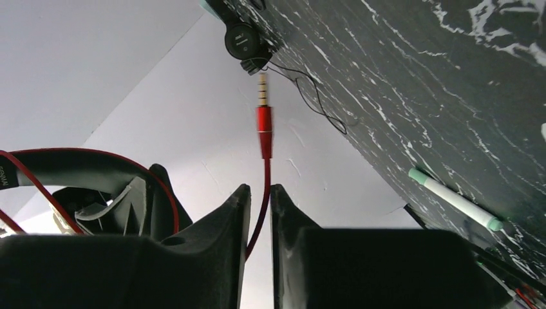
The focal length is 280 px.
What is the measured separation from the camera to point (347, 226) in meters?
0.72

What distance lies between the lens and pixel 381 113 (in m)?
0.31

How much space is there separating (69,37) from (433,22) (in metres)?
0.62

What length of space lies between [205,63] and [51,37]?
1.119 ft

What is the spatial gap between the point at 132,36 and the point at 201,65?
0.589 feet

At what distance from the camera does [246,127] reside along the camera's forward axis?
0.75 metres

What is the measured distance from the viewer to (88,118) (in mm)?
738

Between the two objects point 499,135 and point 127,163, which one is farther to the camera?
point 127,163

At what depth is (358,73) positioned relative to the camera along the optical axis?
10.62 inches

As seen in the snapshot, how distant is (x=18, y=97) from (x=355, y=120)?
25.09 inches

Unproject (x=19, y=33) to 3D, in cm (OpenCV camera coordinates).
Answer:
(-41.4, -20.2, 45.2)

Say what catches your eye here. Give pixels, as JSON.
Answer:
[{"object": "red cable", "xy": [266, 172]}]

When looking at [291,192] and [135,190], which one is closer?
[135,190]

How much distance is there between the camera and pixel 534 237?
0.23m

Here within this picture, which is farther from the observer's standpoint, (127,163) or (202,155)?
(202,155)

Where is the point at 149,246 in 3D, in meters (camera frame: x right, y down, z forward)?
(-0.016, 0.012, 0.037)

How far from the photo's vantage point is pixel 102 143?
0.80 metres

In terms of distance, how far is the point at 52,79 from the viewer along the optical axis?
56.4 centimetres
